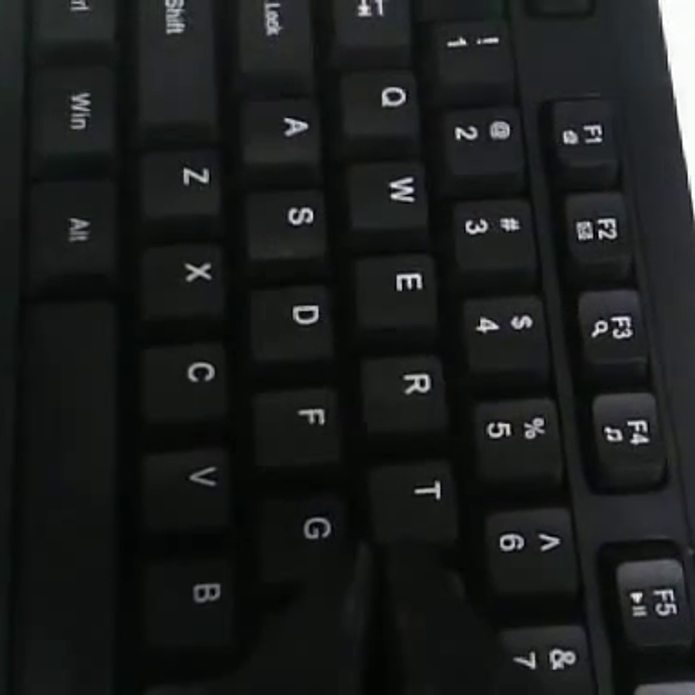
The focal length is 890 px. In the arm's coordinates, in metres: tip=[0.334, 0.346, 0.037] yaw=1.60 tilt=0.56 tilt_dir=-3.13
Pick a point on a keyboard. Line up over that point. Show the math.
Keyboard: pixel (304, 281)
Spot straight below the gripper: (370, 640)
Offset right in the picture ≈ -0.012 m
Offset up in the picture ≈ 0.062 m
Picture right, in the arm's axes = (cos(yaw), sin(yaw)) = (cos(1.60), sin(1.60)) = (-0.029, 1.000)
Picture up, in the arm's axes = (-sin(yaw), cos(yaw)) = (-1.000, -0.029)
Move = offset right * picture right + offset up * picture up = -0.012 * (-0.029, 1.000) + 0.062 * (-1.000, -0.029) = (-0.062, -0.014) m
Goal = tip + move = (0.334, 0.346) + (-0.062, -0.014) = (0.272, 0.332) m
Length of the move = sqrt((-0.062)^2 + (-0.014)^2) = 0.064 m
Lined up before the move (within 0.02 m)? 0.064 >= 0.02, so no
